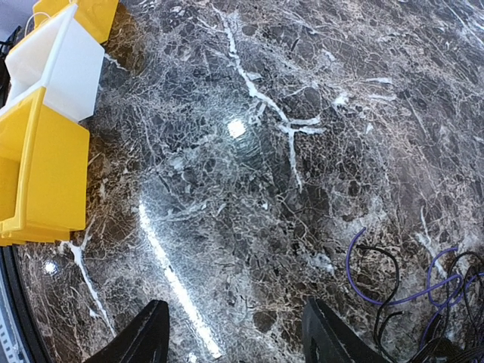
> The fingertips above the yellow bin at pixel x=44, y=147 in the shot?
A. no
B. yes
A
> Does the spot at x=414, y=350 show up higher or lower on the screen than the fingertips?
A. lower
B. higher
A
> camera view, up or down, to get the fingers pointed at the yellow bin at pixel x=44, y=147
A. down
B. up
B
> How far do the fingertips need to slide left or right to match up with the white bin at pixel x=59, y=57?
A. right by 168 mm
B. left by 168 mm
B
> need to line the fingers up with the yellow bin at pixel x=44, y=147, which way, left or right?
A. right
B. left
B
